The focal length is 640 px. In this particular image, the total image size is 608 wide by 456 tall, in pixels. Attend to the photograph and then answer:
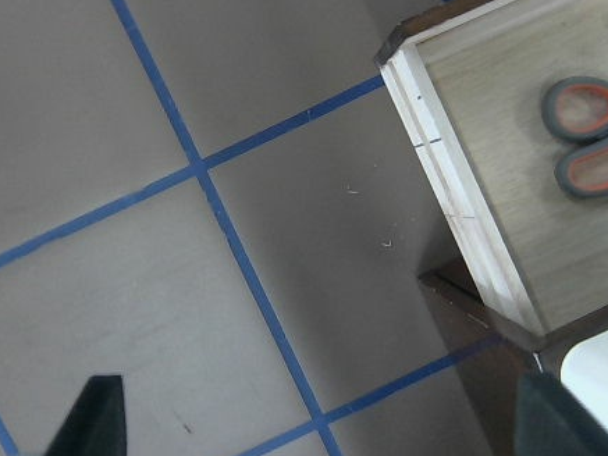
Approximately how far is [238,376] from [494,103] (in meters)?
0.299

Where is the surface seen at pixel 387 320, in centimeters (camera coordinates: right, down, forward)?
(7.0, 7.8, 55.0)

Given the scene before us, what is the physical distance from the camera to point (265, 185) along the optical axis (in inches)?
20.87

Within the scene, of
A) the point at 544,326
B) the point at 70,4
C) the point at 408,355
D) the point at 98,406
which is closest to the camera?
the point at 98,406

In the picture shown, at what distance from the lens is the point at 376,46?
1.728 feet

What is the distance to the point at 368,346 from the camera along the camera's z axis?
1.807 feet

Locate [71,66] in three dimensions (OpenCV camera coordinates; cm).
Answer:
(-18.8, -13.1, 50.7)

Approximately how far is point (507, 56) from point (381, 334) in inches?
9.90

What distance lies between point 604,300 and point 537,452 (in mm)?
313

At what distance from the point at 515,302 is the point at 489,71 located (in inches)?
5.68

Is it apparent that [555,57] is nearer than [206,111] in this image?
Yes

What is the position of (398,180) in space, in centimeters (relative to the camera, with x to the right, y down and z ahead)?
(7.8, -4.0, 53.9)

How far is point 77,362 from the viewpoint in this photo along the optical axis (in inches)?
20.82

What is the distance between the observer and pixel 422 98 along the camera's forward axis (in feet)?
1.245

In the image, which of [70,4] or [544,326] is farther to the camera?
[70,4]

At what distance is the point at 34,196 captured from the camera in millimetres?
514

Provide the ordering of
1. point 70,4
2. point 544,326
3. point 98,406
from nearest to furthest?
point 98,406 < point 544,326 < point 70,4

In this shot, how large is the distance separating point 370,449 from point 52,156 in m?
0.363

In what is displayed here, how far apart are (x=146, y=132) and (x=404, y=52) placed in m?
0.234

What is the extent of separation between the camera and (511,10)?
40.5cm

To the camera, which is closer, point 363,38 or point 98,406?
point 98,406

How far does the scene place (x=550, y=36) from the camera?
0.412 meters

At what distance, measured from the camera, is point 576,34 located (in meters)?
0.414
